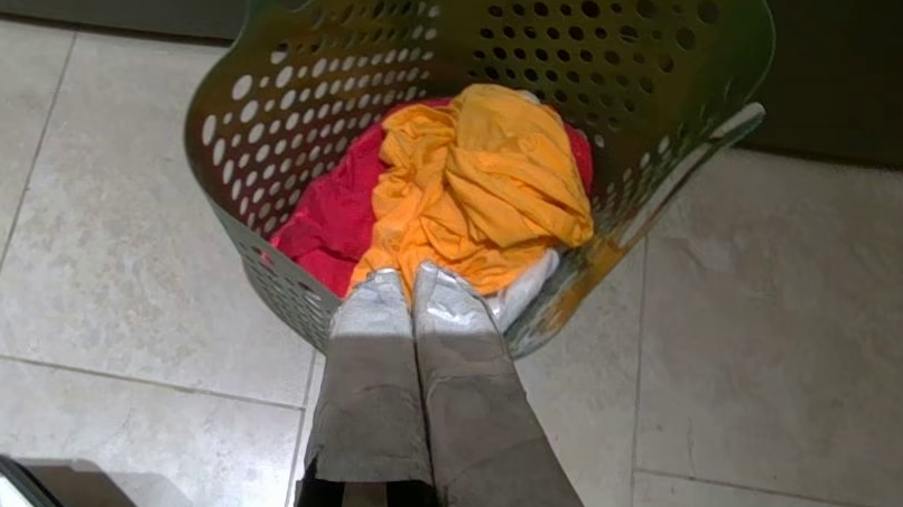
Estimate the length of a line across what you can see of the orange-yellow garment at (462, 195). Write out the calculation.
True size ≈ 18.9 cm
Edge pixels: (376, 223), (573, 160)
Size in pixels = sqrt((573 - 376)^2 + (223 - 160)^2) = 207 px
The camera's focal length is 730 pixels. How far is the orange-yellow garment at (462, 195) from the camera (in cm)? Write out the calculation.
Depth = focal length * true size / size in pixels = 730 * 18.9 / 207 = 66.7 cm
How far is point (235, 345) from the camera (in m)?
0.74
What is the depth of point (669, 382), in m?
0.77
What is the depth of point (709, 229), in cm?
82.1
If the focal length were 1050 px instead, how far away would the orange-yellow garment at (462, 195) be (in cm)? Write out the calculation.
Depth = focal length * true size / size in pixels = 1050 * 18.9 / 207 = 95.9 cm
